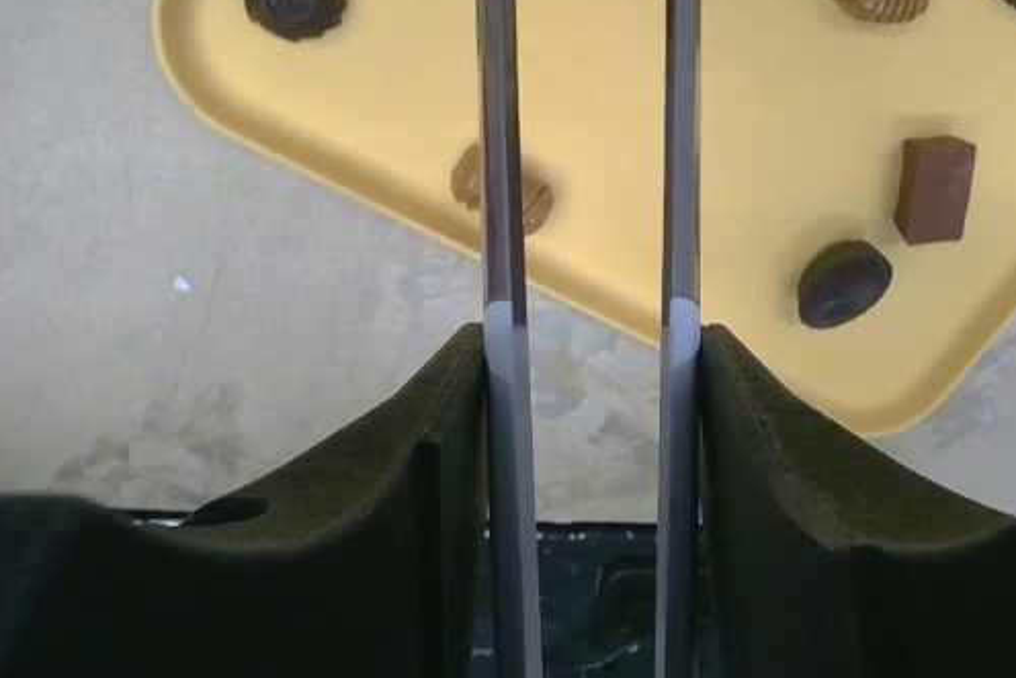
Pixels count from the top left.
Input: For the brown chocolate at pixel (935,154), is its width over 5 cm?
Output: nope
Input: Work out how long the brown chocolate at pixel (935,154) is. Give it in centimeters. Tell me briefly.
Output: It measures roughly 3.8 cm.
